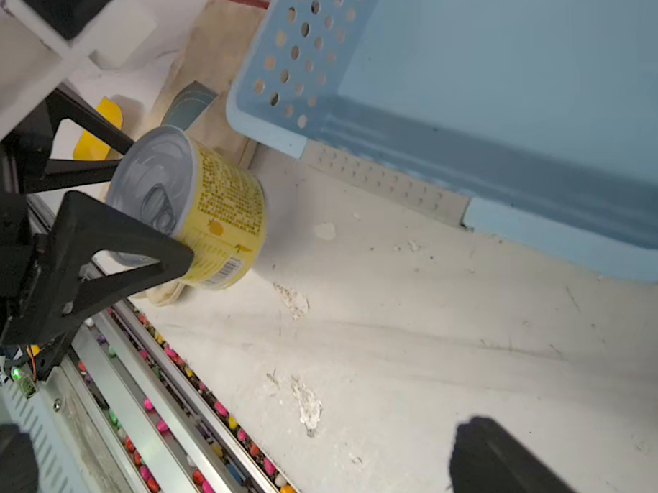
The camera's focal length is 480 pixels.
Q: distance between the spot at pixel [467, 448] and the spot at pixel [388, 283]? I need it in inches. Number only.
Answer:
7.4
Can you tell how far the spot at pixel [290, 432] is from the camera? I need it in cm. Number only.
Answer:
30.2
